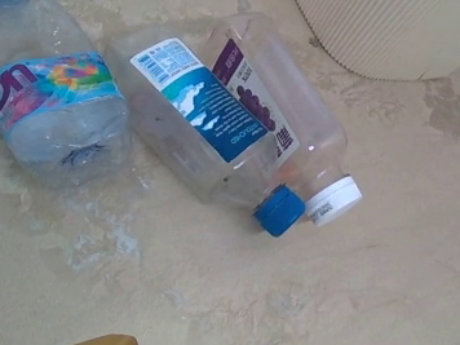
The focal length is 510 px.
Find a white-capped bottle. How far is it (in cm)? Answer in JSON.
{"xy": [247, 54], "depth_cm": 34.8}
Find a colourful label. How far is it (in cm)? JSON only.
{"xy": [47, 84], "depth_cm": 27.6}
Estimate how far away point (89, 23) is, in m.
0.377
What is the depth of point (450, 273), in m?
0.418
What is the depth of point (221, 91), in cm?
32.7
